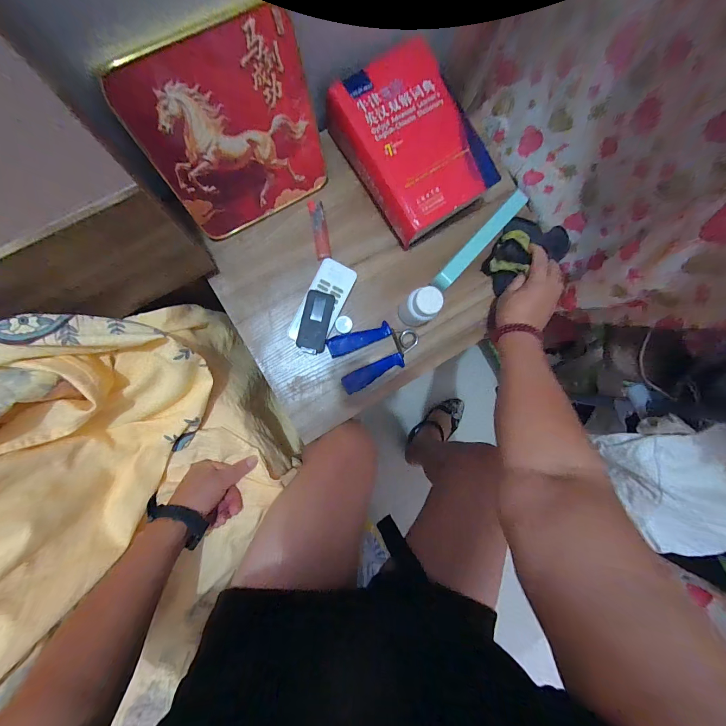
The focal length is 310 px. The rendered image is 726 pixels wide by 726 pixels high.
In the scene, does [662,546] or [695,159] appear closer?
[695,159]

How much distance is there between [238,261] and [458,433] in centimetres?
82.3

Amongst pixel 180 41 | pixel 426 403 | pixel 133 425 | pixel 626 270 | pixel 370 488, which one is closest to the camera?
pixel 180 41

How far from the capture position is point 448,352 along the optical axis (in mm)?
508

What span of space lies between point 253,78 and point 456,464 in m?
0.576

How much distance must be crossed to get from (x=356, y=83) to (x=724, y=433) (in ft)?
2.426

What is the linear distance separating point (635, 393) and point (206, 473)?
28.30 inches

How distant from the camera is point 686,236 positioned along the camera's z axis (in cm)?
28.1

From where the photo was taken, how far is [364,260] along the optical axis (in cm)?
47.9

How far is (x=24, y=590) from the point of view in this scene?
0.308 metres

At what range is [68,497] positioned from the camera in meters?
0.351

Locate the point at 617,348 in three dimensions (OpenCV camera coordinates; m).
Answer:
(0.429, -0.024, 0.524)

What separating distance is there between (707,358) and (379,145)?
62.1 cm

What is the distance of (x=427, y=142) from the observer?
1.362ft

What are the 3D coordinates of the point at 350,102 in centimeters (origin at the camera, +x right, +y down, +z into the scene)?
(-1.6, -33.7, 40.2)

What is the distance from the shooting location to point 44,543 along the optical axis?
32.8 centimetres

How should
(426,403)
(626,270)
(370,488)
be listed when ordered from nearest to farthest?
1. (626,270)
2. (370,488)
3. (426,403)

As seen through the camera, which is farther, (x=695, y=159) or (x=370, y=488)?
(x=370, y=488)

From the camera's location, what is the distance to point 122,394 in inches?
15.22

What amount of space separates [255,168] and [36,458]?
0.414 metres

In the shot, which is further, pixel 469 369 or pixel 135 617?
pixel 469 369

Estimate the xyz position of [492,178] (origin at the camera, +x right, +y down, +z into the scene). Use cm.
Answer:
(18.0, -25.7, 43.3)

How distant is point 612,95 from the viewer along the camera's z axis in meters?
0.382
